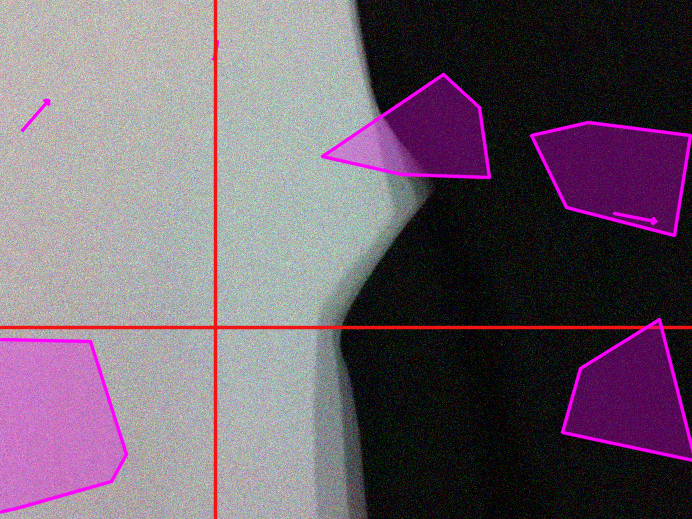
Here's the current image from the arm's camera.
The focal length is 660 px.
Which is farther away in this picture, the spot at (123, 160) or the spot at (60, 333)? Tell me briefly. The spot at (123, 160) is farther.
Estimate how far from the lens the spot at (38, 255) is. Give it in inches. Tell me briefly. That's 8.4 inches.
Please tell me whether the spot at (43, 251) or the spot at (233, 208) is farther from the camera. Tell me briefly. The spot at (233, 208), it's more distant.
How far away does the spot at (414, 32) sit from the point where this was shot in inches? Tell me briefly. 12.9 inches from the camera.
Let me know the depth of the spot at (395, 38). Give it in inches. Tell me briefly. The depth is 12.8 inches.
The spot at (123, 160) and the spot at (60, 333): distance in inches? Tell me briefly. I'd say 2.8 inches.
